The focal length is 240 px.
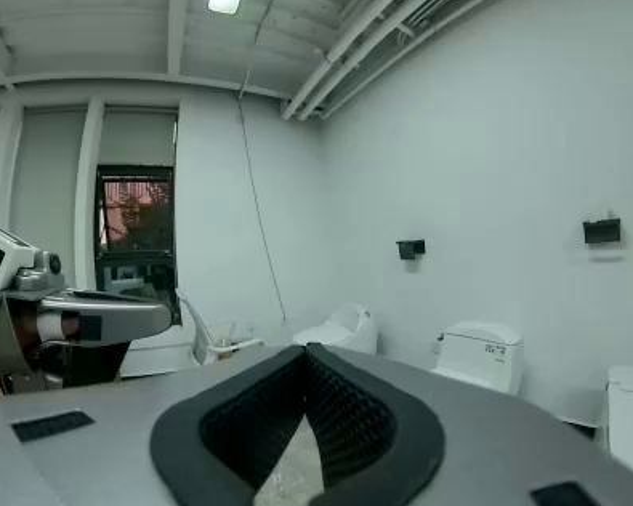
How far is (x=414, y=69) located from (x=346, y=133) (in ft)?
2.895

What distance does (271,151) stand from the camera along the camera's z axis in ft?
7.439

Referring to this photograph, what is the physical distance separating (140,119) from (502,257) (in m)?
3.059

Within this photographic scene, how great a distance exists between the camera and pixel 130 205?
1.818 metres

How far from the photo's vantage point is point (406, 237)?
5.660 feet

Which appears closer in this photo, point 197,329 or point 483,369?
point 483,369

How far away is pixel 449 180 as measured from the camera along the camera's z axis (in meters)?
1.372

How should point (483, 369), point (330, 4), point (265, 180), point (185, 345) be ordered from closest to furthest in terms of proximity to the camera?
1. point (483, 369)
2. point (330, 4)
3. point (185, 345)
4. point (265, 180)

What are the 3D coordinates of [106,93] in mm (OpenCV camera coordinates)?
(-1915, -1409, 1493)

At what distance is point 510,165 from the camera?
1.039 meters

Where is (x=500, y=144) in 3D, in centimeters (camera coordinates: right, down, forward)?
(100.7, -56.3, 106.1)

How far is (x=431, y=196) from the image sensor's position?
1.499 m

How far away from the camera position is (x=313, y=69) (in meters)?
2.032

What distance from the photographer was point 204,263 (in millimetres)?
1957

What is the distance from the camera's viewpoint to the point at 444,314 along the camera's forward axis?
4.922 ft

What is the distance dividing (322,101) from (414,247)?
72.63 inches

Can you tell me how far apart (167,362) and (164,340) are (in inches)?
7.95

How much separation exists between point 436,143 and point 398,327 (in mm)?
1384

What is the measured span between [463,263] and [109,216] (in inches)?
109.18

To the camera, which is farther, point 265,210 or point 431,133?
point 265,210

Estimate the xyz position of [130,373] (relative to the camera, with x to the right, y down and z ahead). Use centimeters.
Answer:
(-153.6, 105.1, 164.2)

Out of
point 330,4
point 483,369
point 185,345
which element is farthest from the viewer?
point 185,345

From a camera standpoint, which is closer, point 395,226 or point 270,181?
point 395,226
